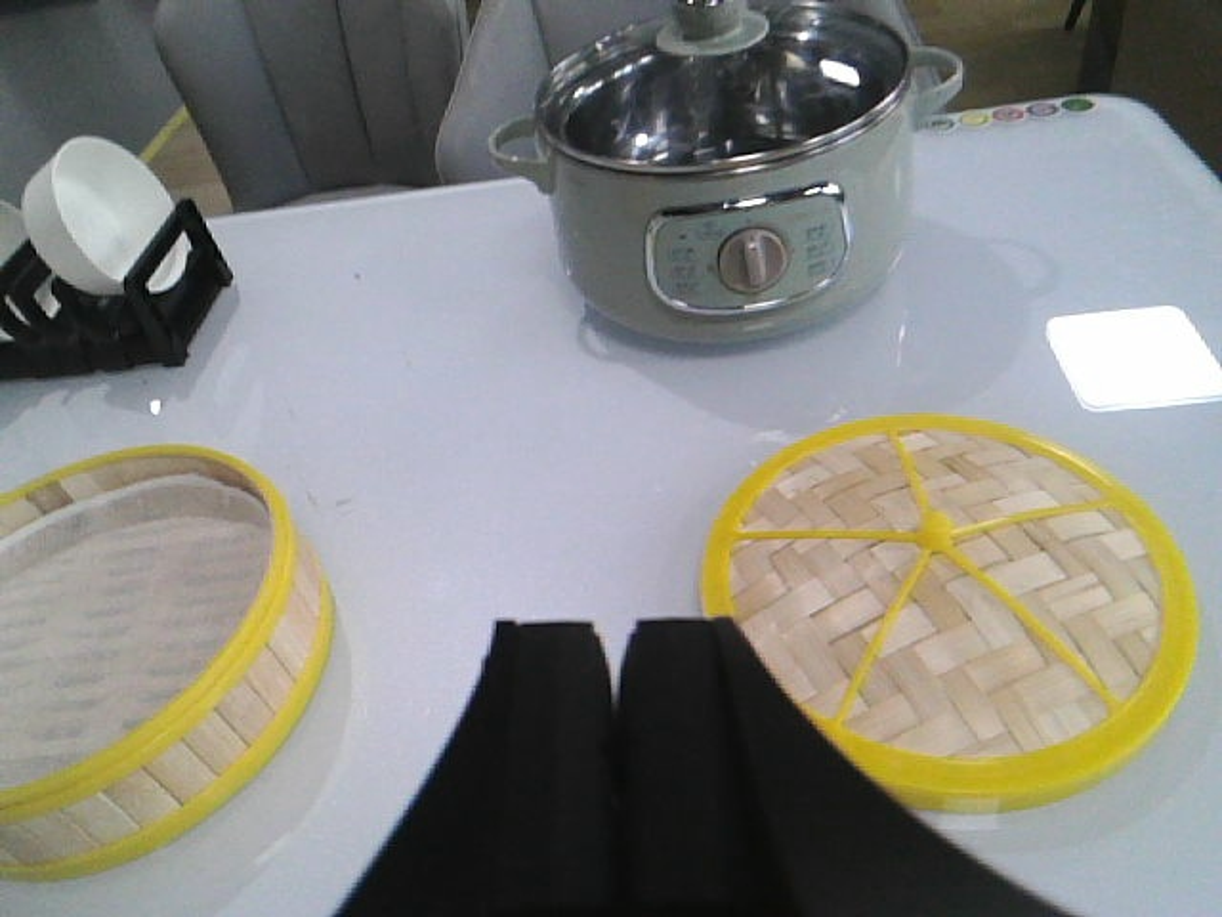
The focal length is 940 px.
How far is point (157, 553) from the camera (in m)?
0.528
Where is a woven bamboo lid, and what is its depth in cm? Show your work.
Location: (965, 600)
Edges: (807, 440), (1125, 759)
Size in pixels = √((1125 − 807)² + (759 − 440)²) = 450 px
Physical size ≈ 21.4 cm
Distance from the camera = focal length × physical size / size in pixels = 940 × 21.4 / 450 = 44.7 cm
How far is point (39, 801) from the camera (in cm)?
38.8
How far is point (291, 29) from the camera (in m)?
1.404
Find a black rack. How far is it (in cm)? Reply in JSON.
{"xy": [138, 325], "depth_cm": 70.7}
